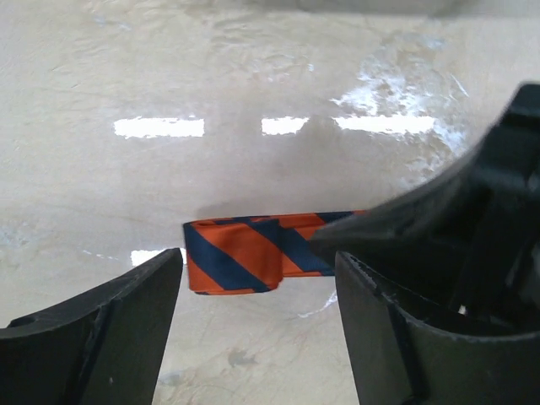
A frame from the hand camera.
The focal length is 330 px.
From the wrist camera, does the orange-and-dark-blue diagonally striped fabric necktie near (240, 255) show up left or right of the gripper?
Left, no doubt.
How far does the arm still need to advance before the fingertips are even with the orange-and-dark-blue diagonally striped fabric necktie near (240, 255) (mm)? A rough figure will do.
Roughly 34 millimetres.
